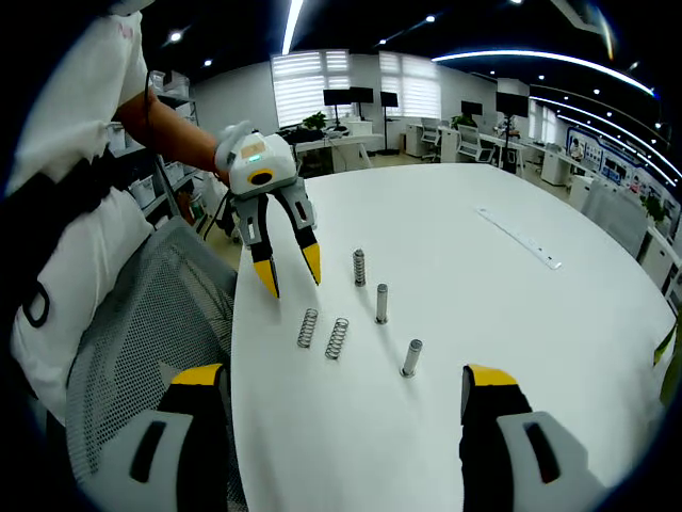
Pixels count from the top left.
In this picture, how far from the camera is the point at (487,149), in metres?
2.700 metres from the camera.
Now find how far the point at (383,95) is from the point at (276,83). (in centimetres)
That's roughly 221.2 centimetres.
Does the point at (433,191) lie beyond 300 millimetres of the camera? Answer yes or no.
Yes.
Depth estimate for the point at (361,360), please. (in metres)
0.240 metres or so.
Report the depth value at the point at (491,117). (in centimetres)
Roughly 423.5 centimetres from the viewpoint.
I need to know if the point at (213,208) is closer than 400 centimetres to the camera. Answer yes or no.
Yes.
